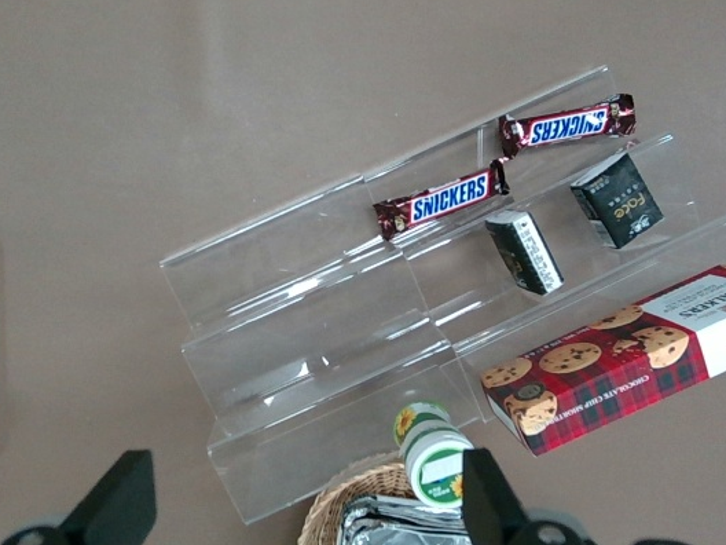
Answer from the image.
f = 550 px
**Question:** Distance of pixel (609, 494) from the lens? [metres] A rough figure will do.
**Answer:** 0.64

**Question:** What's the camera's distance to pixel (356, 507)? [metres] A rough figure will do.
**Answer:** 0.56

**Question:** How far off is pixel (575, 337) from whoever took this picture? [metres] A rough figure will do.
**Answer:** 0.51

